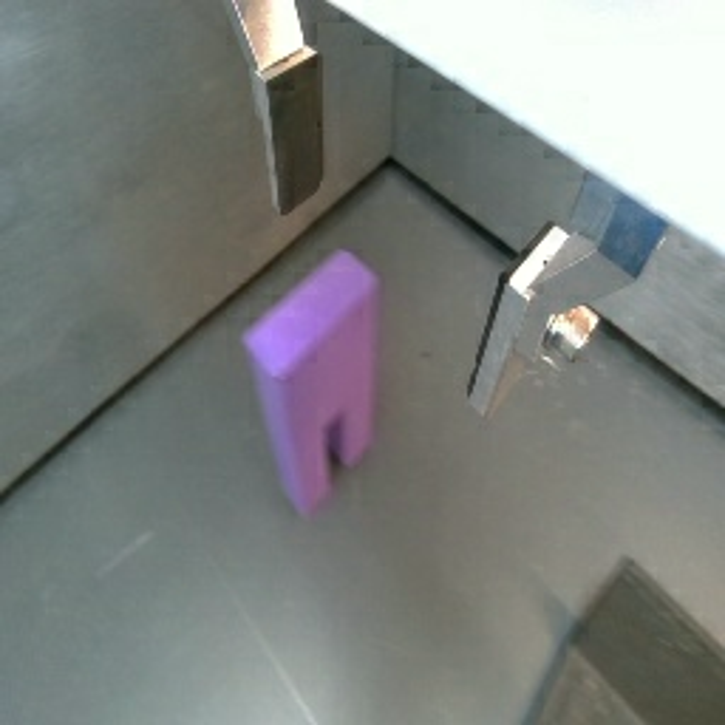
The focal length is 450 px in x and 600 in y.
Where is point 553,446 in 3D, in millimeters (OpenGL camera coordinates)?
(117, -35, -258)

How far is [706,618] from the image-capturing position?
21.6 centimetres

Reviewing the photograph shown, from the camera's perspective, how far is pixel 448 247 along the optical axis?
332 mm

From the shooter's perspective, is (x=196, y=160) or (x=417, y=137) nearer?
(x=196, y=160)

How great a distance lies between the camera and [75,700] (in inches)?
7.98

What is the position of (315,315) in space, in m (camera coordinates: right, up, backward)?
(-0.015, 0.014, -0.172)

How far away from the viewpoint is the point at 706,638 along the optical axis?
17.9 centimetres

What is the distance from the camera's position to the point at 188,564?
0.230 m

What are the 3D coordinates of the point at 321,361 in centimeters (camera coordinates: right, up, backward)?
(-1.3, 0.1, -17.6)

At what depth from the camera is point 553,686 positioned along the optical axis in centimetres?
19.8

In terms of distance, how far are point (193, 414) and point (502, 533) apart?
18.5 cm

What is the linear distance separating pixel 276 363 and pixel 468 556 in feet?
0.442

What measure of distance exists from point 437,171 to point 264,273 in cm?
14.9

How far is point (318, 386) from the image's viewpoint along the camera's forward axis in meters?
0.184

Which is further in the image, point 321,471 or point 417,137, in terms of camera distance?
point 417,137

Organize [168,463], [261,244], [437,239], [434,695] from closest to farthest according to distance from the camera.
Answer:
[434,695], [168,463], [261,244], [437,239]

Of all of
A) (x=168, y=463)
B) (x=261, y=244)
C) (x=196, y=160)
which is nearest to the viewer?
(x=168, y=463)

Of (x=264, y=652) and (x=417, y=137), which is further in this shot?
(x=417, y=137)

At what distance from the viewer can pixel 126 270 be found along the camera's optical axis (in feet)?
0.877

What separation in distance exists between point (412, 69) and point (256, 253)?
0.174 meters

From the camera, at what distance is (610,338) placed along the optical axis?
0.292m

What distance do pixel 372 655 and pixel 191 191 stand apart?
232 millimetres

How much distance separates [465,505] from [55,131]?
27.5 centimetres
